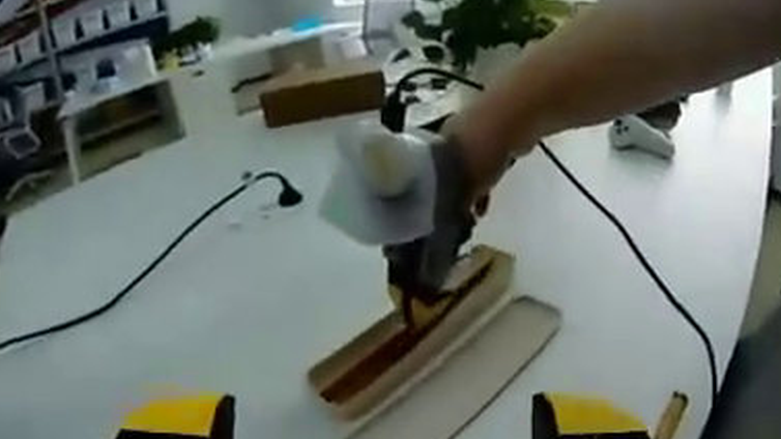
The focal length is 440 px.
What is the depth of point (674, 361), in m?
0.304
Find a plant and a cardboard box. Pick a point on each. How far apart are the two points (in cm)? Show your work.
Plant: at (494, 5), depth ≈ 94.0 cm
Cardboard box: at (305, 94), depth ≈ 100.1 cm
Difference across the image ≈ 48.9 cm
Depth difference = 100.1 - 94.0 = 6.1 cm
Straight-line distance = √(difference across the image² + depth difference²) = √(48.9² + 6.1²) = 49.3 cm
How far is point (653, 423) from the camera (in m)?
0.259
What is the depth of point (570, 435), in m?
0.083
